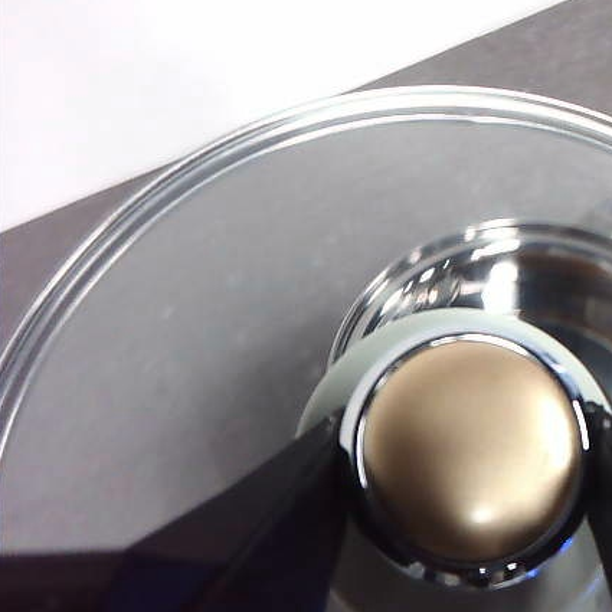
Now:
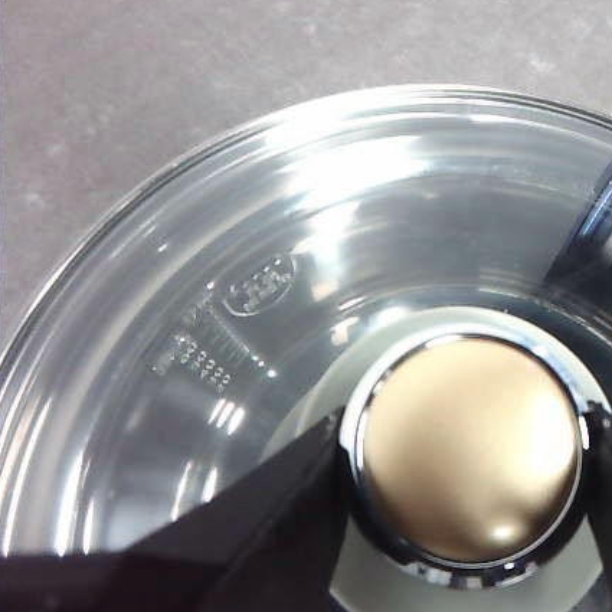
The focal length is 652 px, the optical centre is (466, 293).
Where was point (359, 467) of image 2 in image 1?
moved
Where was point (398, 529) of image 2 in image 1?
moved
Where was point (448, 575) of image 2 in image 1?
moved
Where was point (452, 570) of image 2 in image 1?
moved
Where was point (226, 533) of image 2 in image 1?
on the gripper
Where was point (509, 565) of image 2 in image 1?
moved
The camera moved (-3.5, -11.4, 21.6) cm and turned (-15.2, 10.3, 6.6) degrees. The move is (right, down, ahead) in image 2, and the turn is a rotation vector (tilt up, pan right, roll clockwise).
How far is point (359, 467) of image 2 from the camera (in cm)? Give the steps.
In image 1: it moved, so can't triangulate
Estimated depth ~ 11.0 cm
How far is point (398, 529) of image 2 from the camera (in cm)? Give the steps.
In image 1: it moved, so can't triangulate
Estimated depth ~ 10.7 cm
